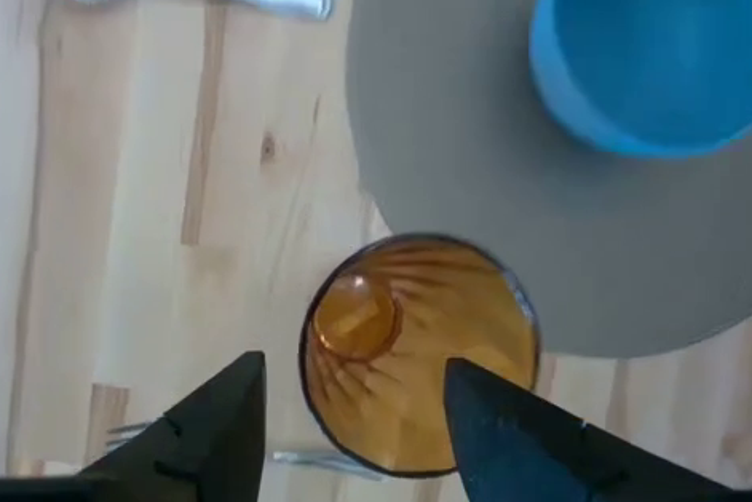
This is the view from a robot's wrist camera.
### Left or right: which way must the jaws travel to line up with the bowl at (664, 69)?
Right, that's it.

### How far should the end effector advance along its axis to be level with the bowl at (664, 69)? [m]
0.271 meters forward.

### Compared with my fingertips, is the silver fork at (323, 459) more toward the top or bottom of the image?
The silver fork at (323, 459) is closer to the bottom edge than the fingertips.

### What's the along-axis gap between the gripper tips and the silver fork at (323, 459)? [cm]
That'd be 19.0 centimeters.

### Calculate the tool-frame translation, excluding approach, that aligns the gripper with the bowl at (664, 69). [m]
It's 0.220 meters right and 0.075 meters up.

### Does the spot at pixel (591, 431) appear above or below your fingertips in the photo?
In the photo, the spot at pixel (591, 431) is below the fingertips.

